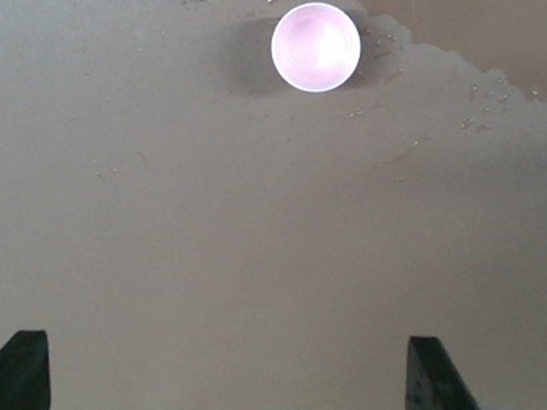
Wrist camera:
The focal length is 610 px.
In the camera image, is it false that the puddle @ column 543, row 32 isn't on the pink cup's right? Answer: yes
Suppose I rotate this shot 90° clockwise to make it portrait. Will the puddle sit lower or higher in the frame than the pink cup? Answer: lower
